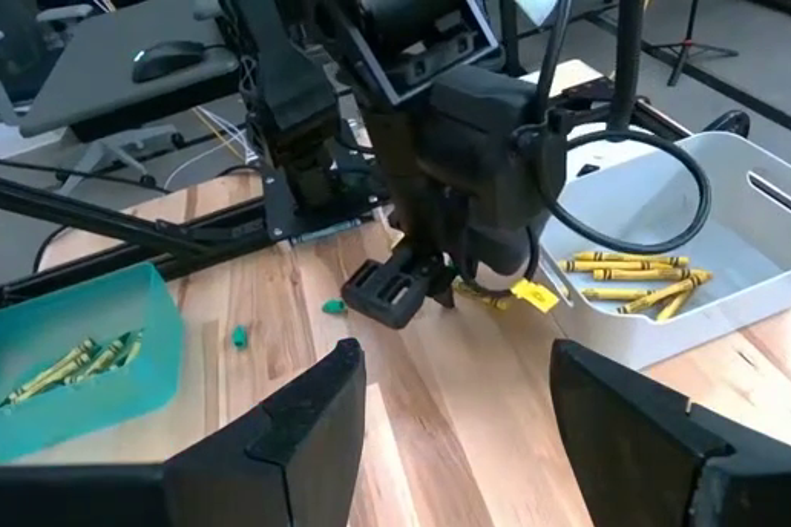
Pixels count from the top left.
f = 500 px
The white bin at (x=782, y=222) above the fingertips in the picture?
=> yes
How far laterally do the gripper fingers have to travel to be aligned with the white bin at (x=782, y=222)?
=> right by 26.4 cm
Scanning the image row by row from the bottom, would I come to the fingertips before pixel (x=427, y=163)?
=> yes
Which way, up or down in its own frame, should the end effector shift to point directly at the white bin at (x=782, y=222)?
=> down
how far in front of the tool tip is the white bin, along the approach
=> 26.8 cm
